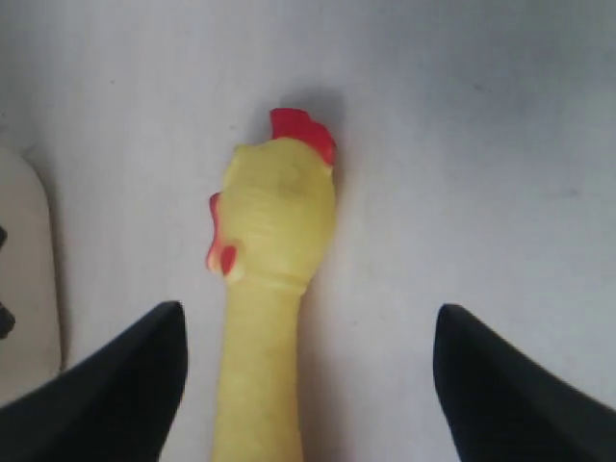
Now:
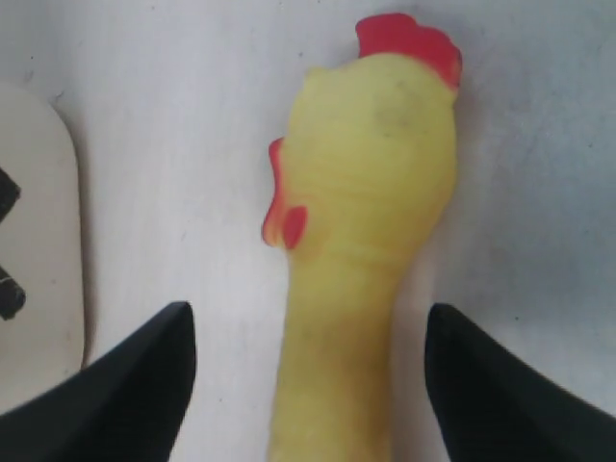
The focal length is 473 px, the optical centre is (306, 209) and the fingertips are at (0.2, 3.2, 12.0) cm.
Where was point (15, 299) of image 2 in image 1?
[7, 322]
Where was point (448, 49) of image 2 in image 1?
[326, 139]
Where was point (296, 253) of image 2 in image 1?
[230, 278]
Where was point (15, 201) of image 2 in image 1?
[3, 243]
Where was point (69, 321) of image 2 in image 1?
[49, 340]
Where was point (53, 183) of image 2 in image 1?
[31, 225]
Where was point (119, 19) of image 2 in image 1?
[84, 89]
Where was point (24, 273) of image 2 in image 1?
[12, 301]
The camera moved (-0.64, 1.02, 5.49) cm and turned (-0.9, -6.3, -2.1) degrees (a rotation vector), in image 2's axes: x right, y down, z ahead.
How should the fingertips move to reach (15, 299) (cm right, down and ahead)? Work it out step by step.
In image 1: (7, 322)
Lens distortion: small
Corrected for the turn = (7, 322) rotated by (0.9, 6.3, 2.1) degrees = (73, 298)
Disparity in x = 73 - 15 = 58 px
Pixels from centre = 73 - 306 = -233 px
Depth = (focal length · move right - pixels from centre · move ahead) / disparity = (473 · (-0.64) - (-233) · 5.49) / 58 = (-302.72 - (-1279.17)) / 58 = 976.45 / 58 = 16.8 cm
Right of the camera = (x - centre x) · depth / focal length = (15 - 306) · 16.8 / 473 = -10.3 cm
Down from the camera = (y - centre y) · depth / focal length = (299 - 209) · 16.8 / 473 = 3.2 cm
Offset = (right, down, depth) - fingertips = (-10.3, 3.2, 16.8) - (0.2, 3.2, 12.0) = (-10.5, 0.0, 4.8) cm
Between the fingers? no
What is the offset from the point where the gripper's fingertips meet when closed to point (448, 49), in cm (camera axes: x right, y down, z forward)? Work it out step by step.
In image 1: (326, 139)
Lens distortion: small
Corrected for the turn = (326, 139) rotated by (0.9, 6.3, 2.1) degrees = (381, 132)
Disparity in y = 132 - 49 = 83 px
Pixels from centre = 132 - 209 = -77 px
Depth = (focal length · move down - pixels from centre · move ahead) / disparity = (473 · 1.02 - (-77) · 5.49) / 83 = (482.46 - (-422.73)) / 83 = 905.19 / 83 = 10.9 cm
Right of the camera = (x - centre x) · depth / focal length = (448 - 306) · 10.9 / 473 = 3.3 cm
Down from the camera = (y - centre y) · depth / focal length = (49 - 209) · 10.9 / 473 = -3.7 cm
Offset = (right, down, depth) - fingertips = (3.3, -3.7, 10.9) - (0.2, 3.2, 12.0) = (3.1, -6.9, -1.1) cm
Between the fingers? no
